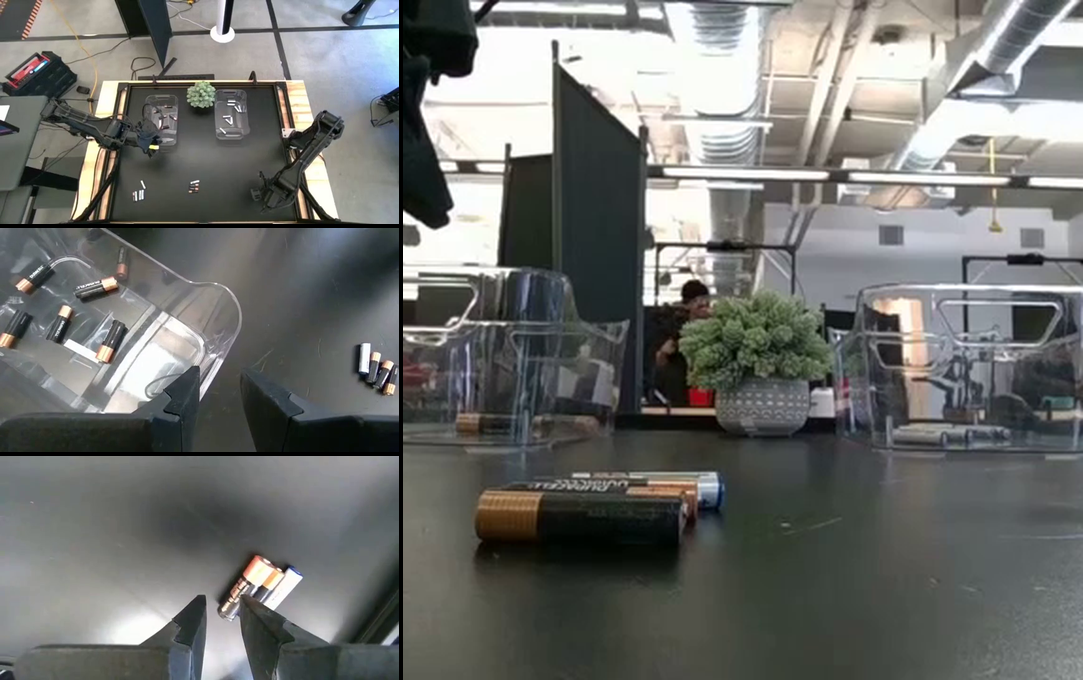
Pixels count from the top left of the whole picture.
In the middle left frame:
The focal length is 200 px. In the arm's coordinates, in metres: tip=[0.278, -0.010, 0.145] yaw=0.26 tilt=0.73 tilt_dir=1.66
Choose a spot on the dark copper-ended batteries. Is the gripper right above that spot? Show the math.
Dark copper-ended batteries: pixel (111, 340)
Going straight down, the gripper lands at: (193, 399)
Error right in the picture ≈ -0.095 m
Error up in the picture ≈ 0.063 m
Picture right, in the arm's axes = (cos(yaw), sin(yaw)) = (cos(0.26), sin(0.26)) = (0.966, 0.257)
Picture up, in the arm's axes = (-sin(yaw), cos(yaw)) = (-0.257, 0.966)
Move = error right × picture right + error up × picture up = -0.095 × (0.966, 0.257) + 0.063 × (-0.257, 0.966) = (-0.108, 0.036) m
Target = tip + move = (0.278, -0.010) + (-0.108, 0.036) = (0.170, 0.026) m
Distance to move = √((-0.108)² + 0.036²) = 0.114 m
Lined up (within 0.02 m)? 0.114 ≥ 0.02, so no
